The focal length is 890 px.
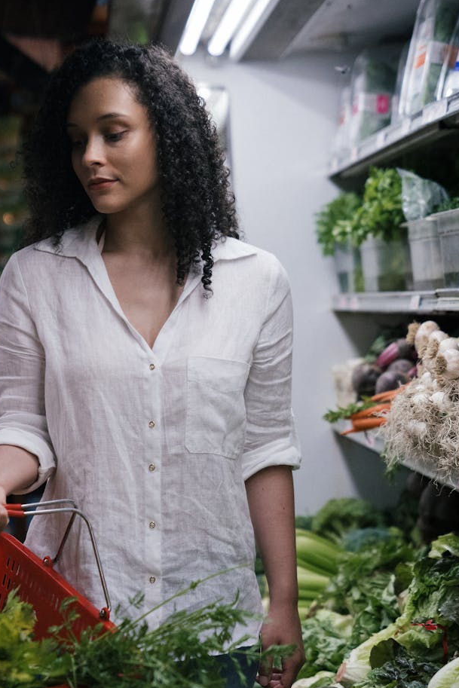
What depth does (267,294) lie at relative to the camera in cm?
211

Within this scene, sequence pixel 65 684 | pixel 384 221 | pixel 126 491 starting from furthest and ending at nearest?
pixel 384 221
pixel 126 491
pixel 65 684

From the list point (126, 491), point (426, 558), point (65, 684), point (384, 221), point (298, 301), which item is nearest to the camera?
point (65, 684)

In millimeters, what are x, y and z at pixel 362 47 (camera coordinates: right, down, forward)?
(630, -1407, 4290)

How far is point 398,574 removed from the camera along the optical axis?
10.2 ft

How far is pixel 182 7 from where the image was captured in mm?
3496

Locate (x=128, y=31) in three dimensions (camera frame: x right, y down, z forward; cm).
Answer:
(-44, -137, 393)

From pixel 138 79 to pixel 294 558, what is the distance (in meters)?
1.19

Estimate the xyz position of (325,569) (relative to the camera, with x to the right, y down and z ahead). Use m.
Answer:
(0.44, 1.04, 4.08)

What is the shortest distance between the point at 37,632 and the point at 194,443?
513 millimetres

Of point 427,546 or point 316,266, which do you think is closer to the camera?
point 427,546

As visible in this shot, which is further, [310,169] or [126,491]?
[310,169]

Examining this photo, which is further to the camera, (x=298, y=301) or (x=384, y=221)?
(x=298, y=301)

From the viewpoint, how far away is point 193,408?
6.36 ft

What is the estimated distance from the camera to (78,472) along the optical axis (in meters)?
1.91

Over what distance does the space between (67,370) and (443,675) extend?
3.60 feet

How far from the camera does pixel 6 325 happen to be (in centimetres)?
201

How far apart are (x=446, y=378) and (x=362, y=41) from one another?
2.10m

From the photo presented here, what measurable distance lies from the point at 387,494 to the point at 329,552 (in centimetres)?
57

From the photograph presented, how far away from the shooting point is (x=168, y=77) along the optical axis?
2.12 meters

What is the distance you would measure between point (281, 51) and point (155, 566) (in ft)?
9.96

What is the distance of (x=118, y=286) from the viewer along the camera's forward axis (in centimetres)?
204

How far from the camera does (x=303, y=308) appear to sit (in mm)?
4414
